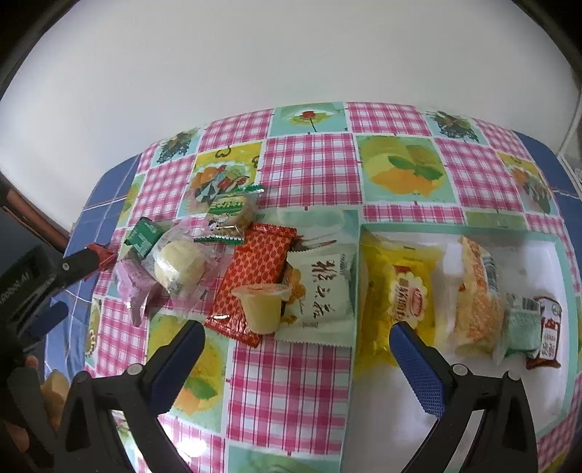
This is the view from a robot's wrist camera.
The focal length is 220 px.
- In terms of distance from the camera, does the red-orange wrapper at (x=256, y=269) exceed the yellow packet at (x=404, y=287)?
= Yes.
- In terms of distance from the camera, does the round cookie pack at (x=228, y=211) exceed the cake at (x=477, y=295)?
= Yes.
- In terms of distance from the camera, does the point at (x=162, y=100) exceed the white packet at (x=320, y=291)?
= Yes.
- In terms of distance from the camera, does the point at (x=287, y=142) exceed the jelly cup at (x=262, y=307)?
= Yes.
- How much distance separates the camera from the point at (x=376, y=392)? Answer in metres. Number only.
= 0.153
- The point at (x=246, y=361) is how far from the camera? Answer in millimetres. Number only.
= 188
